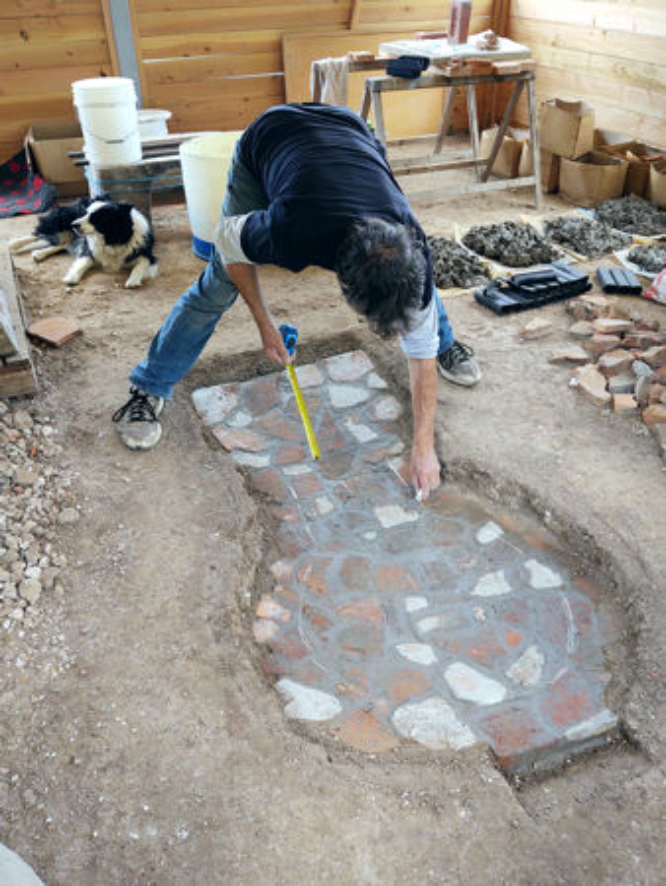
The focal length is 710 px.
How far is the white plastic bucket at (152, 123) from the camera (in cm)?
576.2
